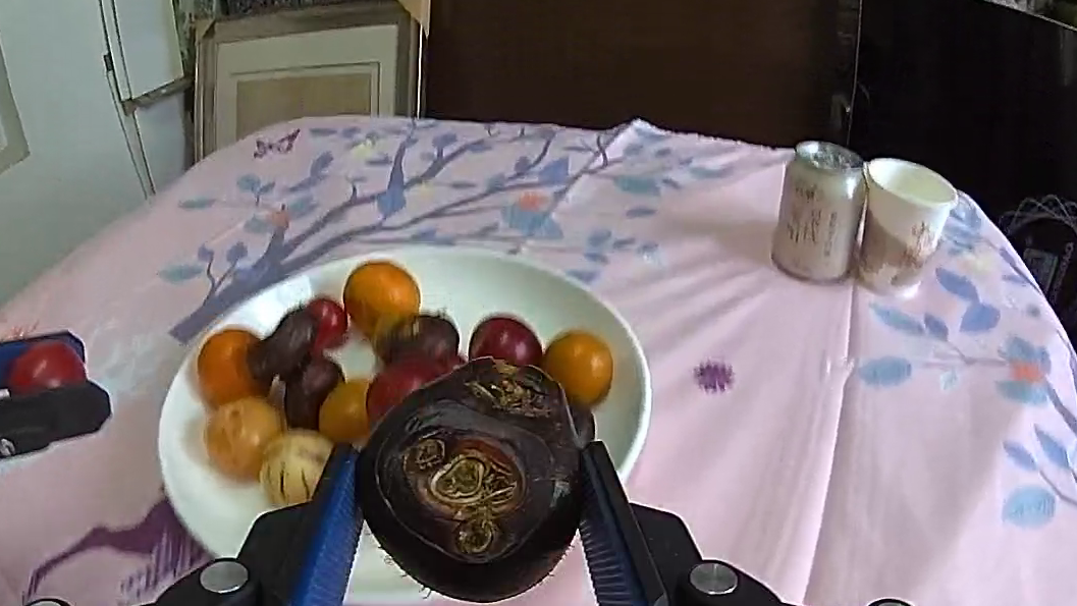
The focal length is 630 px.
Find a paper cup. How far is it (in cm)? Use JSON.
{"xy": [906, 198], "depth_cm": 34.6}
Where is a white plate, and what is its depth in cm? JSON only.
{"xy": [465, 284], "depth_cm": 40.7}
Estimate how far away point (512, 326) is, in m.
0.326
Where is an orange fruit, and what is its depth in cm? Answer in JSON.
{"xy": [578, 359], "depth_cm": 31.3}
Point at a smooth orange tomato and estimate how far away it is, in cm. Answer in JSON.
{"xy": [221, 372], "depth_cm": 31.6}
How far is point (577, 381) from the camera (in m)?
0.311
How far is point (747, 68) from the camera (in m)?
1.039
